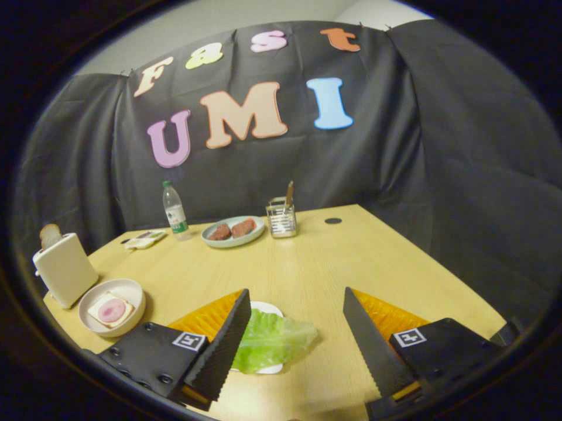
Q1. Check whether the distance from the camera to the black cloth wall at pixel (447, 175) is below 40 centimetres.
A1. no

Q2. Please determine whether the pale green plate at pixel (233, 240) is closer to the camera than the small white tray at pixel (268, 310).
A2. no

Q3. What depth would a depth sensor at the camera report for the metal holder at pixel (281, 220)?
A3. 55.0 centimetres

